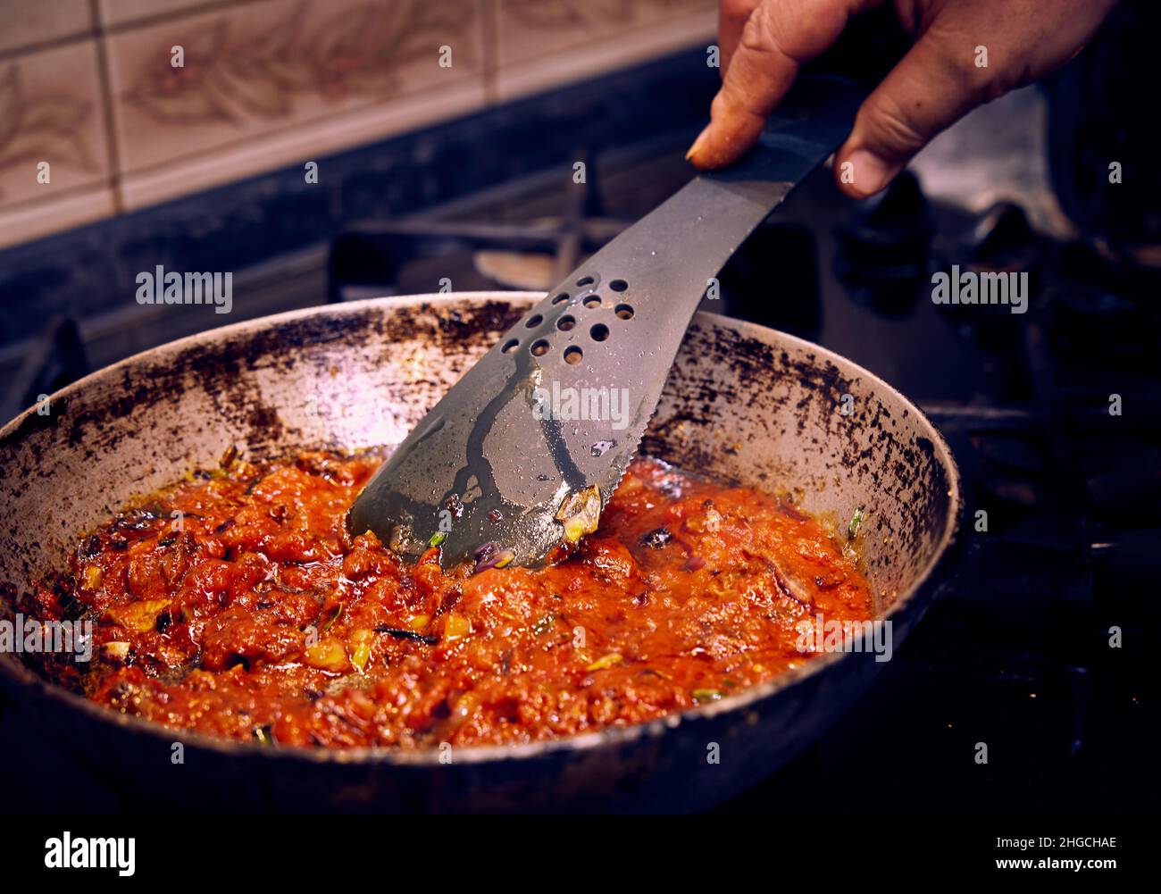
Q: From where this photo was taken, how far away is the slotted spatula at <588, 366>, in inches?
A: 16.6 in
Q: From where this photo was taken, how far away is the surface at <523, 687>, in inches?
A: 14.6 in
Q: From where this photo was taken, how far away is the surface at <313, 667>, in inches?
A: 15.3 in
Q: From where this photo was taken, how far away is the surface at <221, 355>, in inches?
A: 17.7 in
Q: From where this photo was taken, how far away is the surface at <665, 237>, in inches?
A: 17.2 in
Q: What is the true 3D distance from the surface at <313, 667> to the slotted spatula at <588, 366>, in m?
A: 0.106 m
